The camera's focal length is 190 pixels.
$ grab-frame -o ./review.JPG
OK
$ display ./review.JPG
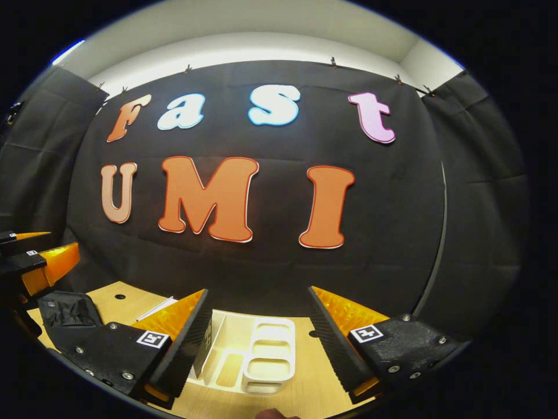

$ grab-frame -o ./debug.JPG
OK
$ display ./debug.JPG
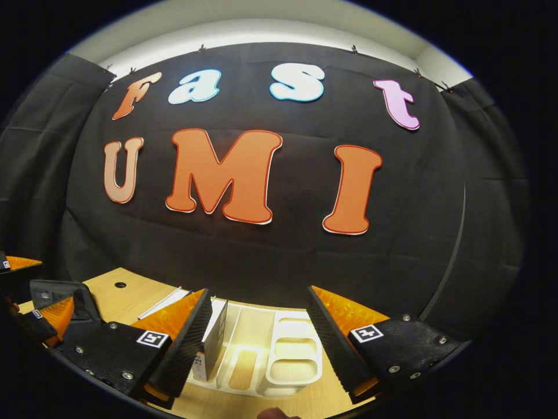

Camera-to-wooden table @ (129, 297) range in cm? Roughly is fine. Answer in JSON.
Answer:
{"result_cm": 45}
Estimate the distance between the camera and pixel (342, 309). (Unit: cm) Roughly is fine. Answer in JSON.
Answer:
{"result_cm": 10}
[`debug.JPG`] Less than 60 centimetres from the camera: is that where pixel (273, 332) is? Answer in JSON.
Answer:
{"result": true}
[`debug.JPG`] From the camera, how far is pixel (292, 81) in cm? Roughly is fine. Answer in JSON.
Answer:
{"result_cm": 48}
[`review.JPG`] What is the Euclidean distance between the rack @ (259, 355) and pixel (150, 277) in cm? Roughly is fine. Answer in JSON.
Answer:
{"result_cm": 63}
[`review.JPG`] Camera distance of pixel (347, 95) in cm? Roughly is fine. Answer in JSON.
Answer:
{"result_cm": 56}
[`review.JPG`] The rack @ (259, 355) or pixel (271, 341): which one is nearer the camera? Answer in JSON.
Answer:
{"result": "rack @ (259, 355)"}
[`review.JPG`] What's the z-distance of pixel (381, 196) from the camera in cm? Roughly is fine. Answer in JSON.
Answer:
{"result_cm": 57}
